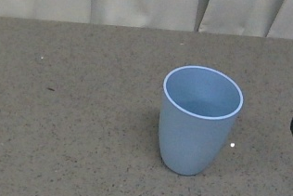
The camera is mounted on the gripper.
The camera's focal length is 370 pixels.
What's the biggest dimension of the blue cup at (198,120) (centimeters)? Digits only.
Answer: 11.8
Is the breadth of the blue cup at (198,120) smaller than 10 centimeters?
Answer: yes
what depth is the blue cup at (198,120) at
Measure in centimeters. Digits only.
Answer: 34.1
